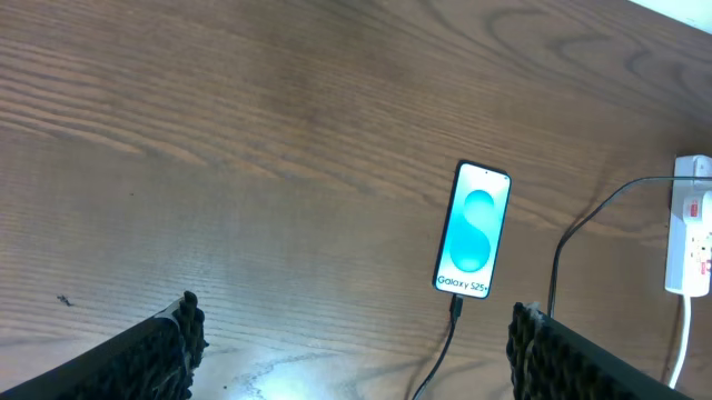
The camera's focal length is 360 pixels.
What is the camera-relative position of the phone, in cm, with the axes x right, y down, z forward? Answer: (12.6, 8.9, 43.8)
From the gripper camera's point of view, where exactly is the white adapter? Please answer with x, y, z in cm using the axes x right, y down, z forward. Answer: (47.2, 0.8, 50.8)
